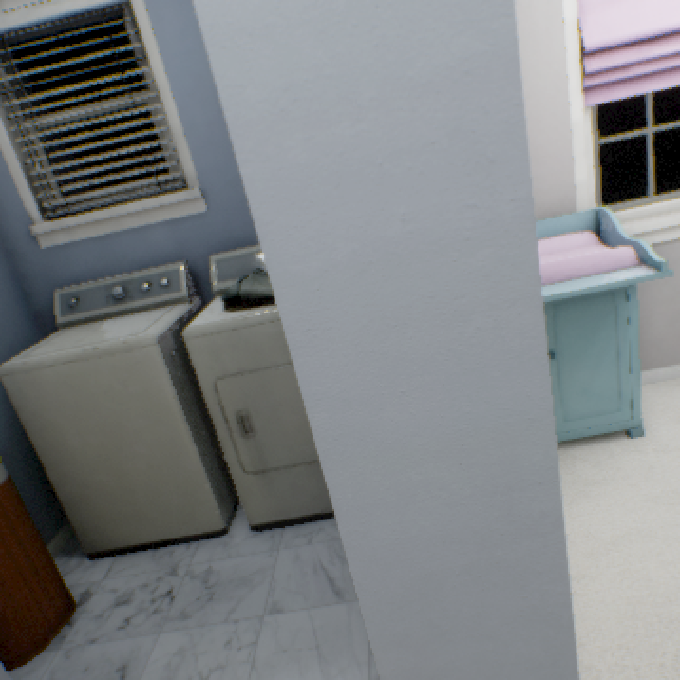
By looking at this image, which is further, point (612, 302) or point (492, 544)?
point (612, 302)

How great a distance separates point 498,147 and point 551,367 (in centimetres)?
201

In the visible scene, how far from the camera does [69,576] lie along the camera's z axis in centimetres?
270

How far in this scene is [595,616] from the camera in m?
1.77

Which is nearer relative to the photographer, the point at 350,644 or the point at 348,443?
the point at 348,443

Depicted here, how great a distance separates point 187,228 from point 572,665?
262cm

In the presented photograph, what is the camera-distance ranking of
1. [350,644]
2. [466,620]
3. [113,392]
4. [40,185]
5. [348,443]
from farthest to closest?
[40,185] → [113,392] → [350,644] → [466,620] → [348,443]

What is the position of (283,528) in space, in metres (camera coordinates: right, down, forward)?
(-0.25, 0.86, 2.67)

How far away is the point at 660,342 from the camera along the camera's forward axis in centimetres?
314

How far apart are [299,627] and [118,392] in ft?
3.96

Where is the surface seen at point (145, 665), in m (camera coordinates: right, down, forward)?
(-0.68, 1.15, 2.03)

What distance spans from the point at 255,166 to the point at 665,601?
5.89 feet

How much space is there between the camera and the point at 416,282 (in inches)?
33.7

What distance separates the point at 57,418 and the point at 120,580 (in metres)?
0.74

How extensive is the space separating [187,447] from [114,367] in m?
0.44

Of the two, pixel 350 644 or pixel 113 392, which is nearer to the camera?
pixel 350 644

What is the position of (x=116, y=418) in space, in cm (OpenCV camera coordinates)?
(-93, 35, 258)

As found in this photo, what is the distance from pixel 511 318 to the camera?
2.83ft

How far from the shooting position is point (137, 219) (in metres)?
3.09

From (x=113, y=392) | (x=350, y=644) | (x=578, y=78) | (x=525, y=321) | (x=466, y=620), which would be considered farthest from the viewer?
(x=578, y=78)

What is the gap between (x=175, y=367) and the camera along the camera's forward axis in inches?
103

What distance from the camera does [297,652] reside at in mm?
1923

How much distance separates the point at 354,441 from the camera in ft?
3.05
